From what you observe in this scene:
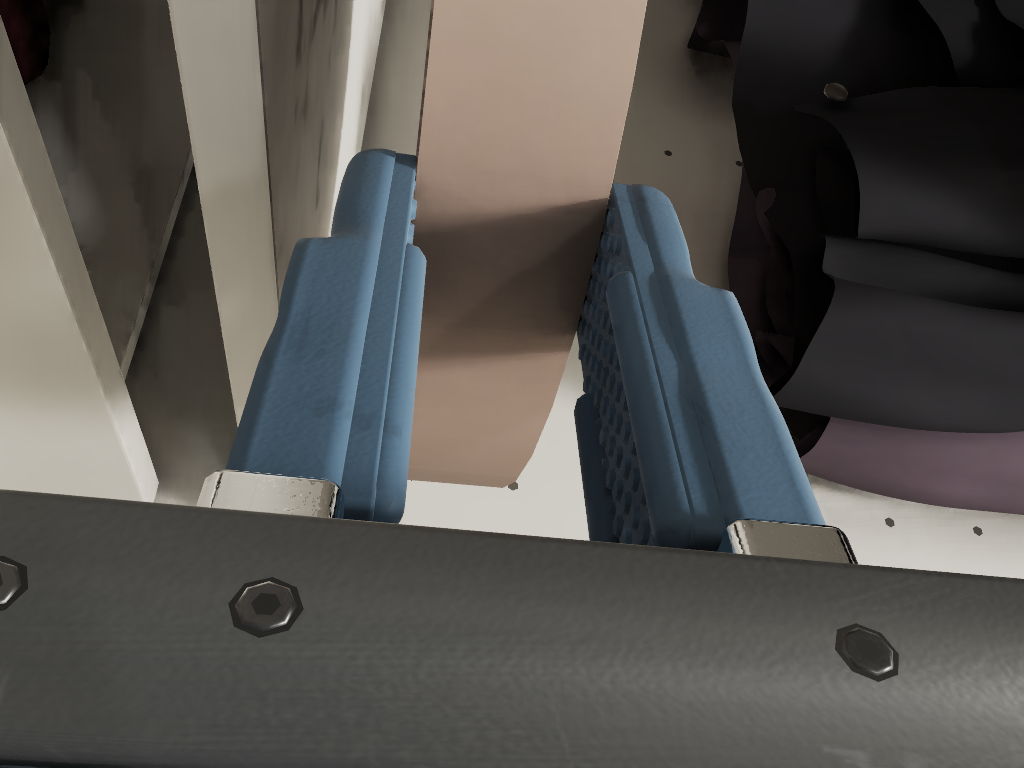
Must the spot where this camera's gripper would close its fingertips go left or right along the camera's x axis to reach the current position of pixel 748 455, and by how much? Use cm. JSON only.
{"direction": "right", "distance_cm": 2.7}

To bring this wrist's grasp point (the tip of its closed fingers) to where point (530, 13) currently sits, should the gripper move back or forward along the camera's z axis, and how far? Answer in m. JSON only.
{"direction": "back", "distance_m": 0.024}

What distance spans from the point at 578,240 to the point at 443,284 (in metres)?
0.023

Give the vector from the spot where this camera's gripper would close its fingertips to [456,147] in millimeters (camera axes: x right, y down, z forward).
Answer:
(-7, -12, -16)

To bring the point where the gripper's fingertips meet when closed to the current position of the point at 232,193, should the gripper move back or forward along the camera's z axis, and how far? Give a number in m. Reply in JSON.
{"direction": "forward", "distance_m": 0.072}

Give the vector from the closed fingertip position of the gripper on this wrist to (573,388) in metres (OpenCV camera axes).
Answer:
(0.034, 0.026, 0.314)

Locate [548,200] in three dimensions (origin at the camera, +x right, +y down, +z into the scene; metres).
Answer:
(0.006, -0.029, 0.140)

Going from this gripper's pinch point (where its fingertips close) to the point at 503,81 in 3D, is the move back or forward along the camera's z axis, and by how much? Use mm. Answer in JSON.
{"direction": "back", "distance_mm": 21}

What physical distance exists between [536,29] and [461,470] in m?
0.102

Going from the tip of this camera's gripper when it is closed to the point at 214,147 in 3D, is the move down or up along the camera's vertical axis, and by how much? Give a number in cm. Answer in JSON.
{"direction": "up", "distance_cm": 3.2}

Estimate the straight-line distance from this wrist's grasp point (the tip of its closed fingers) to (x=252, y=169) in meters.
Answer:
0.094

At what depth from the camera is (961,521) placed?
460mm

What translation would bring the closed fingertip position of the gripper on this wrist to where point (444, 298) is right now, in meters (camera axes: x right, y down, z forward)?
(-0.010, 0.010, -0.001)

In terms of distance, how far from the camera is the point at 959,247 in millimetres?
376

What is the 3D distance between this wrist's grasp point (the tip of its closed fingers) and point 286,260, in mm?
132

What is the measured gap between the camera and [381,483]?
0.086 meters

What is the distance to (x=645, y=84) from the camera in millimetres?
616

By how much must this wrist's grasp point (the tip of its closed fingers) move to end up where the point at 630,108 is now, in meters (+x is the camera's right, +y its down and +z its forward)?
(0.080, -0.159, 0.447)

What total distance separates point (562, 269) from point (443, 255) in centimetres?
2.0

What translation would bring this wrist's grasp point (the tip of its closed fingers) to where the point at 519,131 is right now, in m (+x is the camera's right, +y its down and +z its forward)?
(0.003, -0.014, -0.017)
